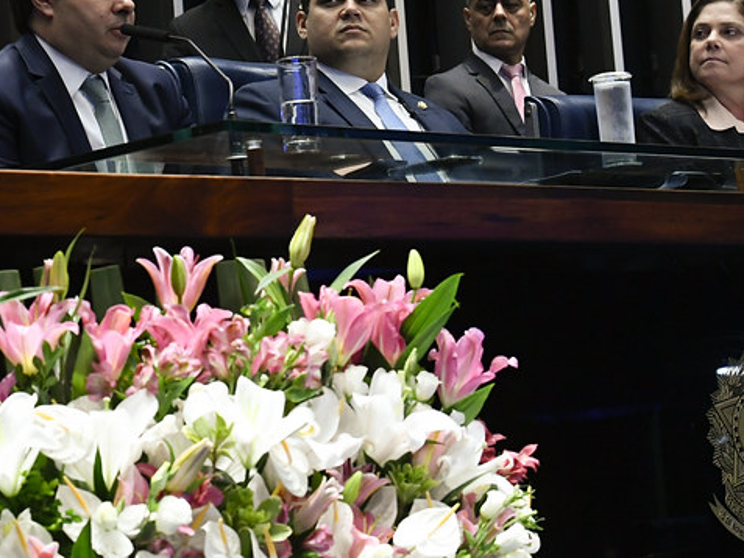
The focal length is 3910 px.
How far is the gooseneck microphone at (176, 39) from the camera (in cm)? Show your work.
Edges: (122, 26), (230, 109)
Real size parallel to the image plane ~ 19.0 cm
Size in pixels = sqrt((230 - 122)**2 + (109 - 26)**2) = 136 px
Depth = focal length * real size / size in pixels = 3910 * 19.0 / 136 = 546.2 cm
